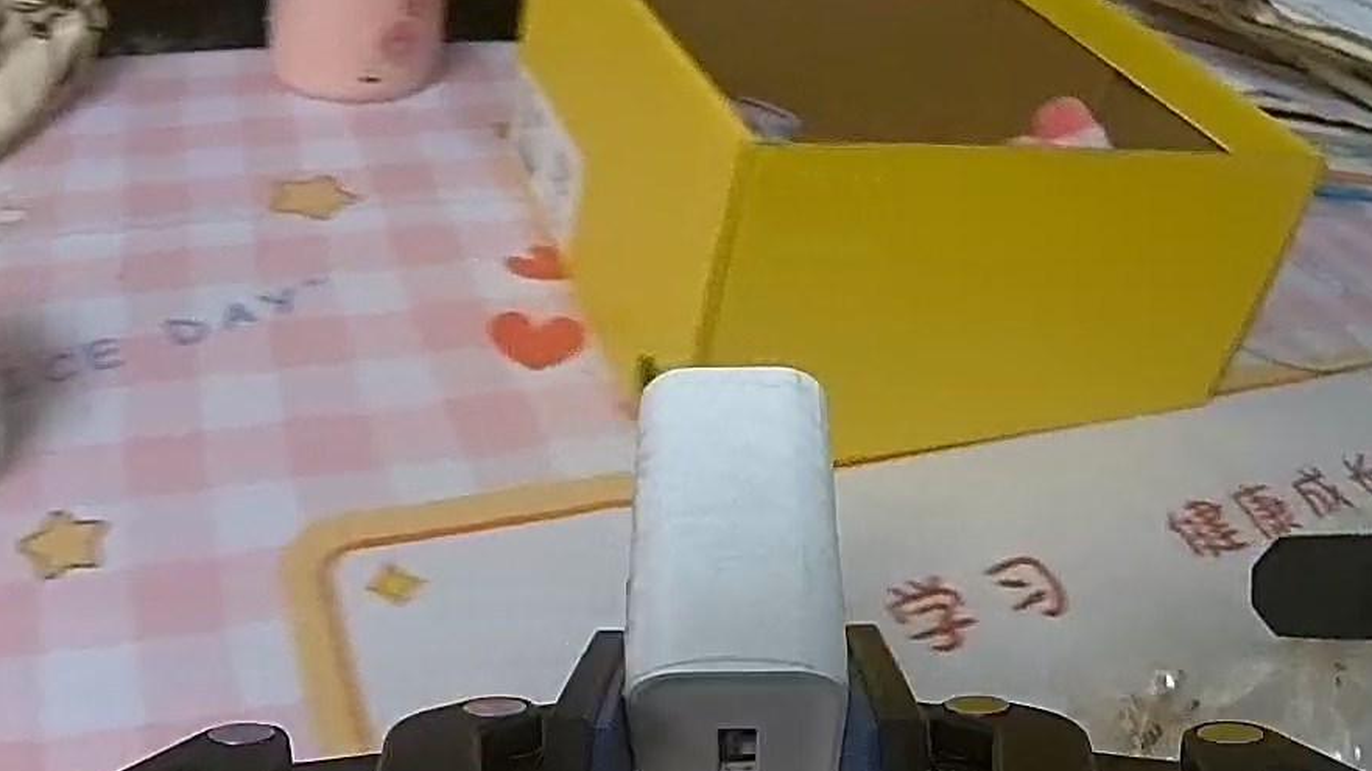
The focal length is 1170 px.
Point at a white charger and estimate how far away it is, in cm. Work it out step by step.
Pixel: (732, 594)
Edges: (626, 599), (842, 595)
Size in pixels = sqrt((842 - 626)**2 + (599 - 595)**2) = 216 px
True size ~ 2.4 cm
Distance from the camera = focal length * true size / size in pixels = 1170 * 2.4 / 216 = 13.0 cm
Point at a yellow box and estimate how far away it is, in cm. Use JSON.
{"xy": [947, 235], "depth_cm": 33.1}
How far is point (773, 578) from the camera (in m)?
0.127
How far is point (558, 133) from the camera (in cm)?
43.1
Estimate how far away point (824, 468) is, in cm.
14.3
